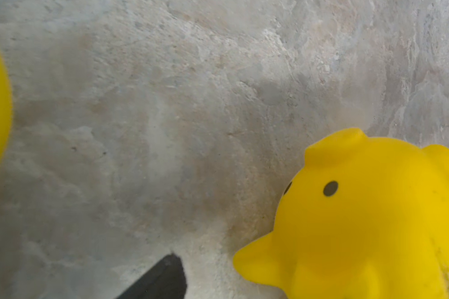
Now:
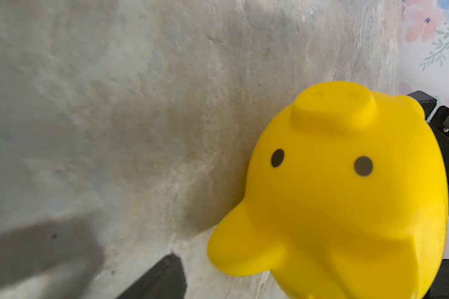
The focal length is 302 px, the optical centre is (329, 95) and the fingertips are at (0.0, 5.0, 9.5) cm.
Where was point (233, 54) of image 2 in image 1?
[254, 136]
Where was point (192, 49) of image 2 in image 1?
[214, 150]
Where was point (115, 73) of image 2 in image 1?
[158, 193]
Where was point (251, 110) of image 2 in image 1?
[284, 173]
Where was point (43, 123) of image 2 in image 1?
[118, 243]
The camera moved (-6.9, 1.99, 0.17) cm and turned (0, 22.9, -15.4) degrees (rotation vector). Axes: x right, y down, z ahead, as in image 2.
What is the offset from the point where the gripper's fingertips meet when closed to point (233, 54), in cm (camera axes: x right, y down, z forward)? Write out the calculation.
In image 1: (254, 136)
Lens distortion: small
With the camera's turn undone = (254, 136) rotated by (0, -22.9, 15.4) degrees = (93, 100)
Shift in x = 93 - 233 = -140 px
Pixels from centre = 93 - 329 = -236 px
Depth = (focal length * move right - pixels from centre * move ahead) / shift = (302 * (-6.9) - (-236) * 0.17) / (-140) = (-2083.8 - (-40.12)) / (-140) = -2043.68 / (-140) = 14.6 cm
Right of the camera: about -4.7 cm
Down from the camera: about -1.8 cm
Offset = (right, down, depth) - fingertips = (-4.7, -1.8, 14.6) - (0.0, 5.0, 9.5) = (-4.7, -6.8, 5.1) cm
Between the fingers? no
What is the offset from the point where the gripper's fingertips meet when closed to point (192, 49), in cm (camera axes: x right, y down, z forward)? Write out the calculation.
In image 1: (214, 150)
Lens distortion: small
With the camera's turn undone = (214, 150) rotated by (0, -22.9, 15.4) degrees = (26, 105)
Shift in x = 26 - 192 = -166 px
Pixels from centre = 26 - 329 = -303 px
Depth = (focal length * move right - pixels from centre * move ahead) / shift = (302 * (-6.9) - (-303) * 0.17) / (-166) = (-2083.8 - (-51.51)) / (-166) = -2032.29 / (-166) = 12.2 cm
Right of the camera = (x - centre x) * depth / focal length = (192 - 329) * 12.2 / 302 = -5.5 cm
Down from the camera = (y - centre y) * depth / focal length = (49 - 95) * 12.2 / 302 = -1.9 cm
Offset = (right, down, depth) - fingertips = (-5.5, -1.9, 12.2) - (0.0, 5.0, 9.5) = (-5.5, -6.9, 2.7) cm
Between the fingers? no
